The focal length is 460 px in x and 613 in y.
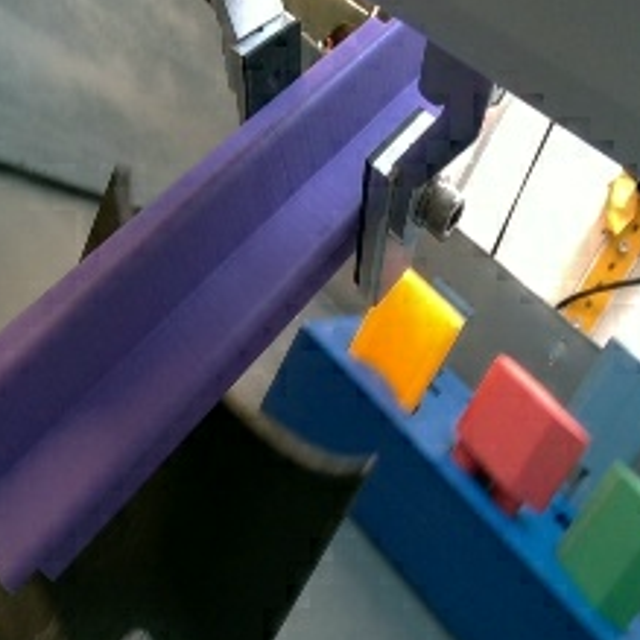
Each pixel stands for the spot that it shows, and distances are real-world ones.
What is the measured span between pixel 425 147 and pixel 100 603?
0.414ft

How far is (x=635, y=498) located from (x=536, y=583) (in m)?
0.062

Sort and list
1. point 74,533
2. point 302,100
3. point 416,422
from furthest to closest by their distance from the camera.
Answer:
1. point 416,422
2. point 302,100
3. point 74,533

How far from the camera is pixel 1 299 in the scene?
19.8 centimetres

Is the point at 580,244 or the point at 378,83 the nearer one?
the point at 378,83

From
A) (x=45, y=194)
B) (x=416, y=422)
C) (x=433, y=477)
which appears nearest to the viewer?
(x=433, y=477)

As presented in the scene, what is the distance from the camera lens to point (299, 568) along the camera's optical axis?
0.127 m

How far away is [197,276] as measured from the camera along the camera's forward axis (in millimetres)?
115

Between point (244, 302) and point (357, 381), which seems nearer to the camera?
point (244, 302)

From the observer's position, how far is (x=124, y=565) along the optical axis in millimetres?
138

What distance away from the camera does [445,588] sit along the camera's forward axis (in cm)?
24.1

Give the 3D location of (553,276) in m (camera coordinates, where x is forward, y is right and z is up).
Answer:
(0.585, 0.296, 0.042)

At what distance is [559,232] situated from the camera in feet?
1.937

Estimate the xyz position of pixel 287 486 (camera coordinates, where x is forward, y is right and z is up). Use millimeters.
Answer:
(127, -9, -35)

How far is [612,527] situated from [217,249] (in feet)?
0.769

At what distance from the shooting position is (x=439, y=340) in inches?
10.57

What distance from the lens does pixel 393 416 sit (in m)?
0.251

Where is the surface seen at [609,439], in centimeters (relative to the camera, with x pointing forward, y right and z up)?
(36.6, 22.7, -7.0)

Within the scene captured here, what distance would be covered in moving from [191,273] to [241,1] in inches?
2.41

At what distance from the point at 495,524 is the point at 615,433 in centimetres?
19.4

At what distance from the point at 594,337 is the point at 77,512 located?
0.591 meters

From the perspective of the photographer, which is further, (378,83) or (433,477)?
(433,477)

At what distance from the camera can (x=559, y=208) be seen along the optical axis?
0.594m
